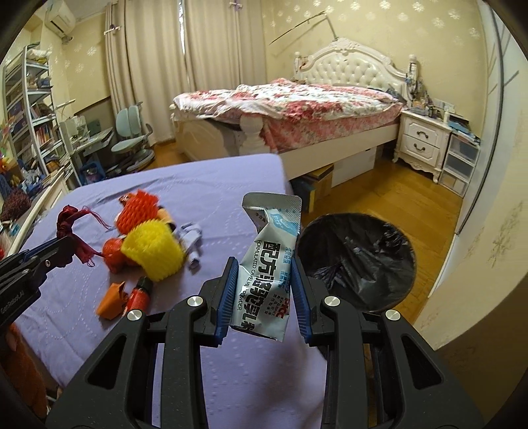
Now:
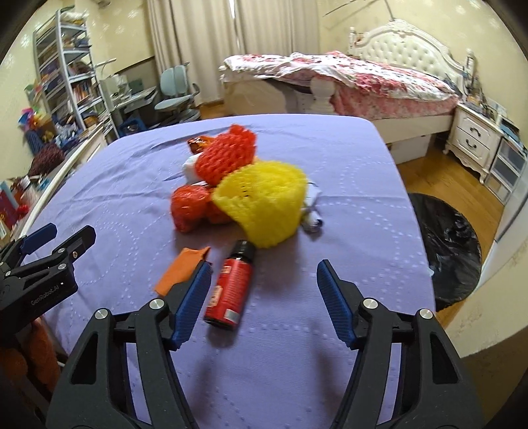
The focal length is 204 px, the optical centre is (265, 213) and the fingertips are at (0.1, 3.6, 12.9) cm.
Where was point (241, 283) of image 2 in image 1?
[139, 306]
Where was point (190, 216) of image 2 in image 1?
[113, 261]
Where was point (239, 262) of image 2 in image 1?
[139, 292]
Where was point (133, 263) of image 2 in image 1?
[84, 296]
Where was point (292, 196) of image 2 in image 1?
[158, 246]
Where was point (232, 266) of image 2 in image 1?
[135, 295]
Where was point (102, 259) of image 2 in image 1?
[65, 295]
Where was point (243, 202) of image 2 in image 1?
[132, 251]
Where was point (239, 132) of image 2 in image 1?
[142, 196]
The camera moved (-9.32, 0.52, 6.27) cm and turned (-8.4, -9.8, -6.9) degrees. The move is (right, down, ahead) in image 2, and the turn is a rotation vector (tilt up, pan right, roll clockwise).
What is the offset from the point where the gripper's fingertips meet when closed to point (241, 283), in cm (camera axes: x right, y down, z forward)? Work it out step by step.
In image 1: (139, 306)
Lens distortion: too large to triangulate
Depth ≈ 13.9 cm
Right of the camera ≈ -1.7 cm
Down from the camera ≈ 5.0 cm
Offset = (right, down, depth) − fingertips = (-1.7, 5.0, 13.9) − (0.1, 3.6, 12.9) = (-1.8, 1.4, 1.0) cm
Between the fingers? maybe
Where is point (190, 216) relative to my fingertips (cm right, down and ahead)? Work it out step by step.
In image 1: (113, 261)
Lens distortion: too large to triangulate
Depth ≈ 17.9 cm
Right of the camera ≈ -6.8 cm
Down from the camera ≈ 0.3 cm
Offset = (right, down, depth) − fingertips = (-6.8, 0.3, 17.9) − (0.1, 3.6, 12.9) = (-6.9, -3.3, 5.0) cm
Between the fingers? no
